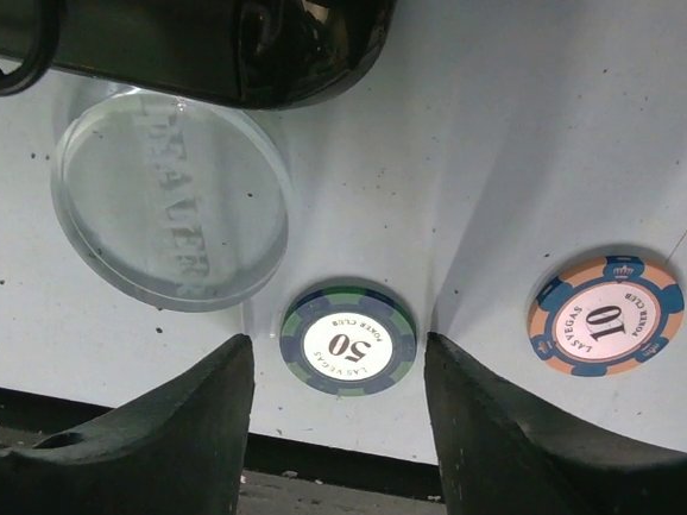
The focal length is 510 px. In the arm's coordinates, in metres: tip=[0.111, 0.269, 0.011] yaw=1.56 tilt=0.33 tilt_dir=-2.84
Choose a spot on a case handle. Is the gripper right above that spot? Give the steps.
Case handle: at (43, 50)
Where the gripper would land: (339, 341)
Error right in the image ≈ -0.047 m
Error up in the image ≈ 0.082 m
Image right, in the arm's axes = (cos(yaw), sin(yaw)) = (cos(1.56), sin(1.56)) = (0.011, 1.000)
Image up, in the arm's axes = (-sin(yaw), cos(yaw)) = (-1.000, 0.011)
Move = error right · image right + error up · image up = -0.047 · (0.011, 1.000) + 0.082 · (-1.000, 0.011) = (-0.083, -0.046) m
Target = tip + move = (0.111, 0.269) + (-0.083, -0.046) = (0.028, 0.223) m
Distance to move = √((-0.083)² + (-0.046)²) = 0.095 m
Lined up (within 0.02 m)? 0.095 ≥ 0.02, so no
